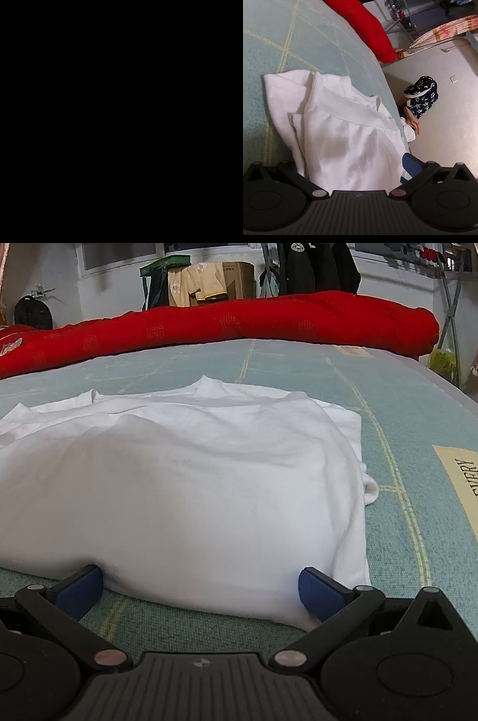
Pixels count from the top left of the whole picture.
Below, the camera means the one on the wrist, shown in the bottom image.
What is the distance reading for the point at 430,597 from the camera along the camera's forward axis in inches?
2.91

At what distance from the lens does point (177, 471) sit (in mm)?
180

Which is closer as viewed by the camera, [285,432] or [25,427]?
[285,432]

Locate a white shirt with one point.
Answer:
[171, 480]

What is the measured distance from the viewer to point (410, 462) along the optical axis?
0.222m

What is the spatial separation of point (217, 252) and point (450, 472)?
2430 millimetres

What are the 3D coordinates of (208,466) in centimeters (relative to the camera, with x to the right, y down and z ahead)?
(-1.8, -1.0, 18.3)

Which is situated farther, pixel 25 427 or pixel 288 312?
pixel 288 312

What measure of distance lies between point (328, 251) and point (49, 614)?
2.097m

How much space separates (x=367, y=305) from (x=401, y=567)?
780mm

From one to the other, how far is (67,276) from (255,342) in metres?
2.324

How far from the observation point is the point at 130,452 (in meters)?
0.197

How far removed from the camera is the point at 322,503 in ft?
0.527

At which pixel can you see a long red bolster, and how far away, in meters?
(211,328), 0.689 meters

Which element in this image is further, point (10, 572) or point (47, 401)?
point (47, 401)

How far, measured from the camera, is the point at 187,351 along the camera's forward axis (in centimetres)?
61.9

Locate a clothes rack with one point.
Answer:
(454, 300)

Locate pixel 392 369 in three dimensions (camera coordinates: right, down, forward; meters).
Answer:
(0.299, -0.217, 0.503)

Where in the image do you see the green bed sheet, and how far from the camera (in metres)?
[416,422], 0.290 metres

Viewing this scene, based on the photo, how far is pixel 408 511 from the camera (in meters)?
0.175

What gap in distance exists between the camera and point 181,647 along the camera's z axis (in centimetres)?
11.0
